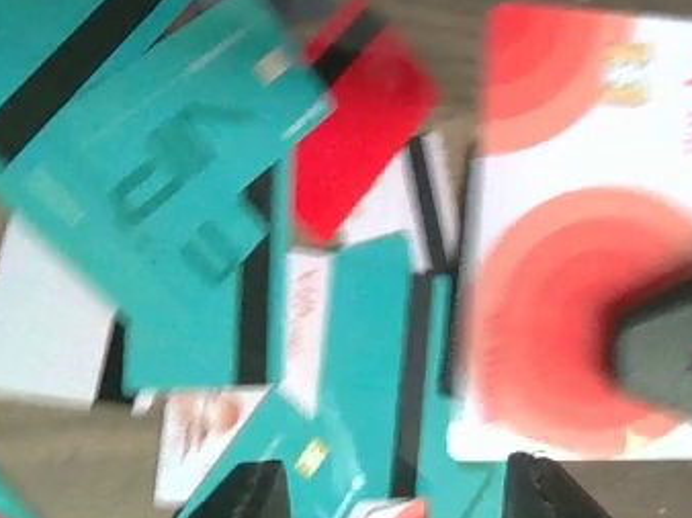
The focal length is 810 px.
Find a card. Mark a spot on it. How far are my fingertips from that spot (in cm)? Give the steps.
Where the fingertips would meet: pixel (398, 506), depth ≈ 9.5 cm
Card: pixel (619, 115), depth ≈ 15.0 cm
Forward = object depth - fingertip depth = 15.0 - 9.5 = 5.5 cm
Right of the fingertips ≈ 4.2 cm
Down from the fingertips ≈ -5.3 cm
Total distance = sqrt(forward^2 + right^2 + down^2) = sqrt(5.5^2 + 4.2^2 + (-5.3)^2) = 8.7 cm
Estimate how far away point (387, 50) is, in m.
0.315
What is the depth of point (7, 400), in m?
0.227
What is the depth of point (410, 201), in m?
0.315
